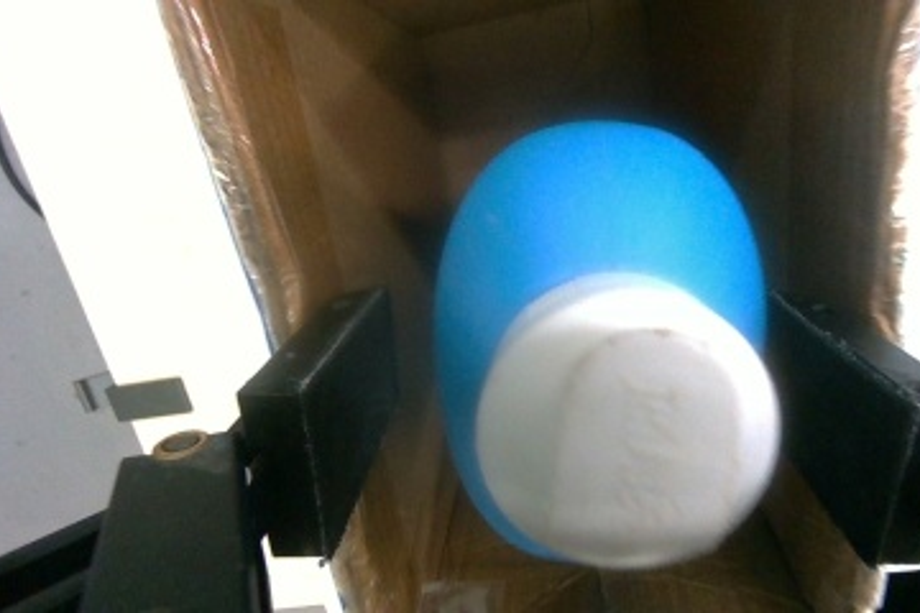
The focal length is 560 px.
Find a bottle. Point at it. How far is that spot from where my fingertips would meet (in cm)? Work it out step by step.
Where the fingertips would meet: pixel (566, 343), depth ~ 11.4 cm
Bottle: pixel (606, 394), depth ~ 5.6 cm
Ahead = object depth - fingertip depth = 5.6 - 11.4 = -5.8 cm
Right of the fingertips ~ -0.1 cm
Down from the fingertips ~ 0.1 cm
Straight-line distance = sqrt(ahead**2 + right**2 + down**2) = sqrt((-5.8)**2 + (-0.1)**2 + 0.1**2) = 5.8 cm
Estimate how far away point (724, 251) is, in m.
0.077
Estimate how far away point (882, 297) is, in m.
0.079
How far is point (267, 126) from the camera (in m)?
0.089
